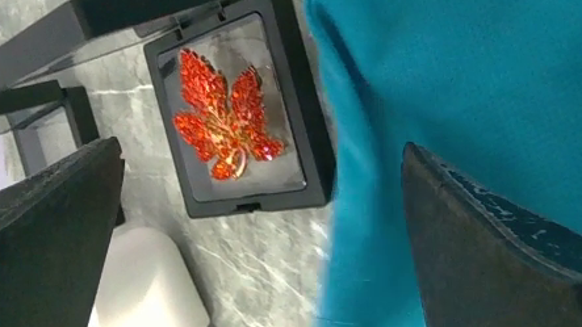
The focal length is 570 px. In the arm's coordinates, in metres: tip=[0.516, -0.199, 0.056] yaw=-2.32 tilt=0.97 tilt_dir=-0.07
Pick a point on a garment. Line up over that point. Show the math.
Garment: at (573, 0)
Going straight down, the gripper lands at: (332, 134)
Offset right in the picture ≈ 0.063 m
Offset up in the picture ≈ 0.042 m
Picture right, in the arm's axes = (cos(yaw), sin(yaw)) = (cos(-2.32), sin(-2.32)) = (-0.681, -0.732)
Picture up, in the arm's axes = (-sin(yaw), cos(yaw)) = (0.732, -0.681)
Move = offset right × picture right + offset up × picture up = 0.063 × (-0.681, -0.732) + 0.042 × (0.732, -0.681) = (-0.012, -0.075) m
New position = tip + move = (0.516, -0.199) + (-0.012, -0.075) = (0.504, -0.274) m
Length of the move = √((-0.012)² + (-0.075)²) = 0.076 m
Lined up already (within 0.02 m)? 0.076 ≥ 0.02, so no
